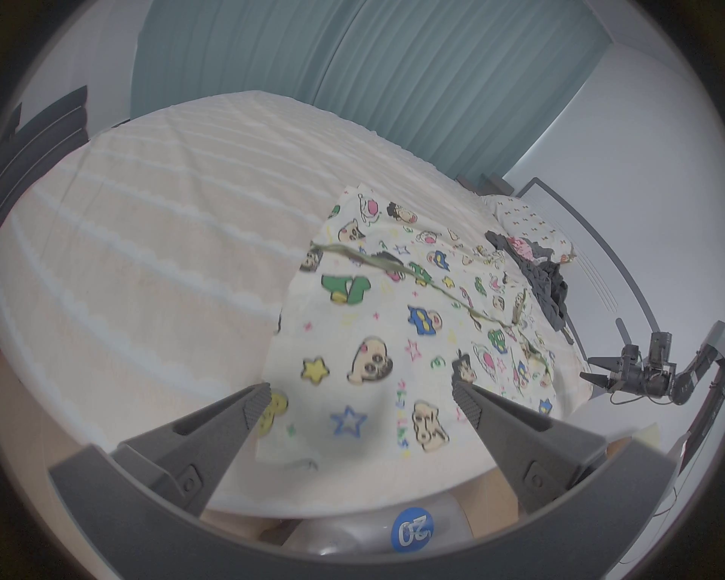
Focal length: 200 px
Q1. Which is farther from the spot the photo was taken from, pixel (448, 178) or pixel (418, 420)?
(a) pixel (418, 420)
(b) pixel (448, 178)
A1. b

Q2. Which is farther from the spot the photo was taken from, pixel (518, 201) or pixel (430, 179)?
(a) pixel (518, 201)
(b) pixel (430, 179)
A2. a

Q3. Which is farther from the spot the photo was taken from, pixel (416, 372) or pixel (379, 419)?
(a) pixel (416, 372)
(b) pixel (379, 419)
A3. a

Q4. Estimate how far from the lens pixel (380, 462) is.
(a) 12.6 centimeters
(b) 6.5 centimeters
A4. a

Q5. Please compute the straight-line distance between pixel (416, 372) and pixel (379, 419).
(a) 6.3 centimeters
(b) 3.6 centimeters
A5. a

Q6. How far would I have to move to get from pixel (430, 179) to pixel (380, 462) in a straight line?
(a) 164.7 centimeters
(b) 93.0 centimeters
(c) 291.6 centimeters
A6. b

Q7. Please estimate how far pixel (418, 420) lies from pixel (448, 178).
(a) 206.8 centimeters
(b) 136.5 centimeters
A7. b

